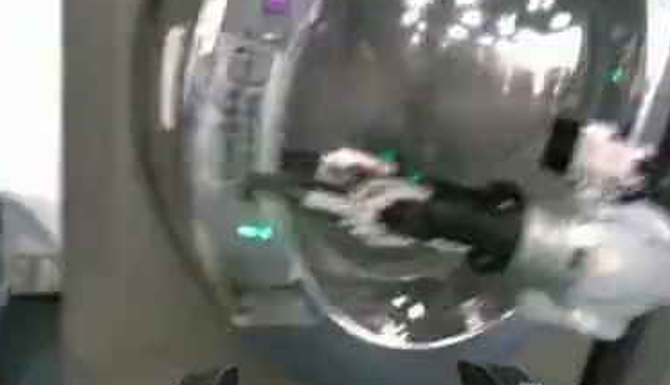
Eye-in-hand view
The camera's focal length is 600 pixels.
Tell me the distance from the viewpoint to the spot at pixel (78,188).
About 495 millimeters
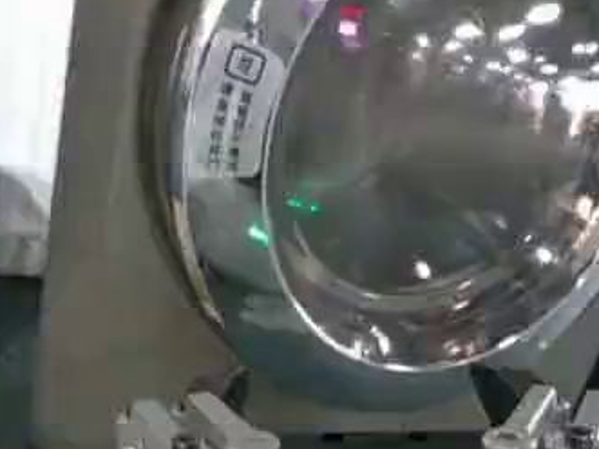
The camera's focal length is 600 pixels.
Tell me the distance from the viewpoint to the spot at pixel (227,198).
About 409 millimeters
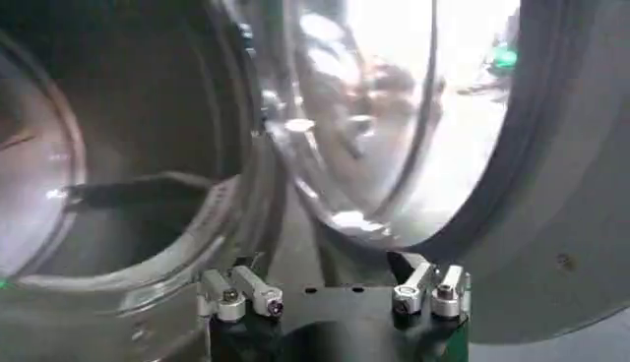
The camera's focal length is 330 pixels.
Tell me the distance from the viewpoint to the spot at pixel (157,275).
About 330 millimeters
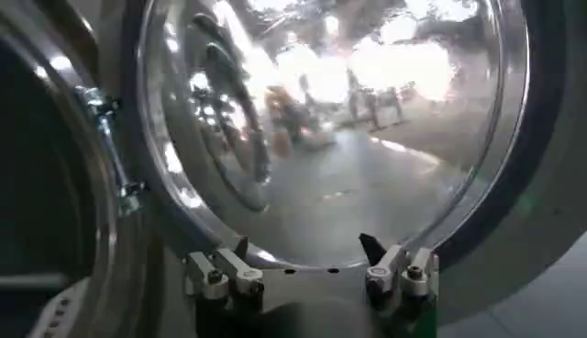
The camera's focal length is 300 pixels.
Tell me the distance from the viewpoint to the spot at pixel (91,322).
About 322 millimeters
